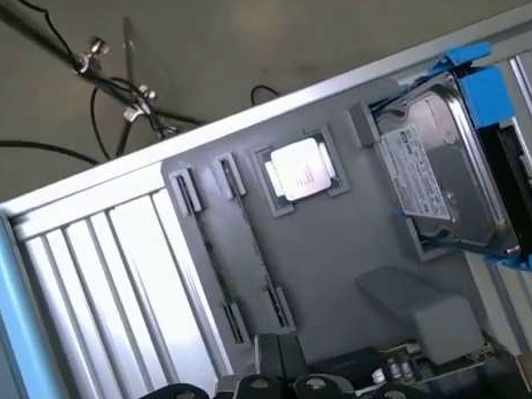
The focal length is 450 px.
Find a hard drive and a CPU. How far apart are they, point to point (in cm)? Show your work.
Hard drive: pixel (442, 177), depth ~ 25.8 cm
CPU: pixel (298, 170), depth ~ 35.1 cm
Offset in the image plane ~ 7.1 cm
Depth offset = 35.1 - 25.8 = 9.3 cm
Distance = sqrt(offset in the image plane**2 + depth offset**2) = sqrt(7.1**2 + 9.3**2) = 11.7 cm
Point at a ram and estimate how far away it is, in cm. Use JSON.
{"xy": [259, 244], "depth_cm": 36.1}
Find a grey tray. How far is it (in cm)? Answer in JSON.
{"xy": [333, 263], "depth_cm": 36.1}
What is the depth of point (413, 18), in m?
1.247
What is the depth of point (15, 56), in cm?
127.4
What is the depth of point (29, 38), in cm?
43.3
